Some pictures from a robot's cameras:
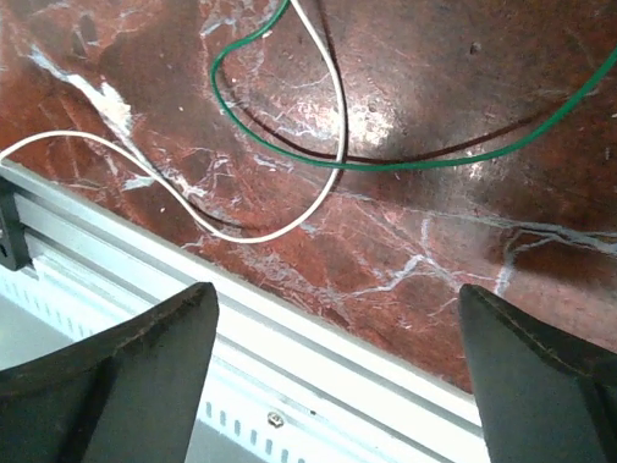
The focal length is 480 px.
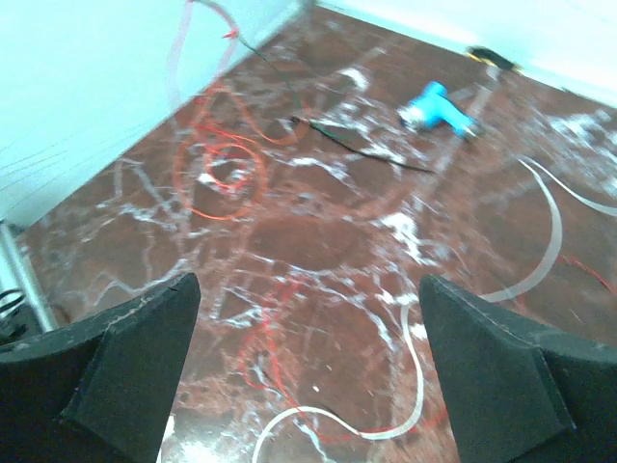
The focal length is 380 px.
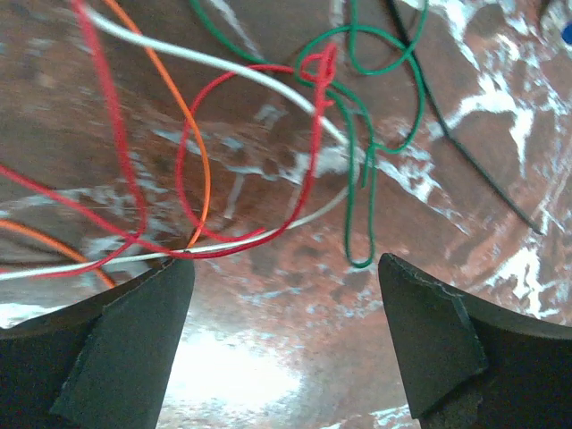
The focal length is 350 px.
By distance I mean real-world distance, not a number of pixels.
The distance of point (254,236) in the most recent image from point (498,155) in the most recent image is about 154 millimetres.
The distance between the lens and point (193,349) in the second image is 440 millimetres.
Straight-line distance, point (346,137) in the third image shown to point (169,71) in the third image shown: 82 millimetres.
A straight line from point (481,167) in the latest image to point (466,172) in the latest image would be 11 millimetres long.
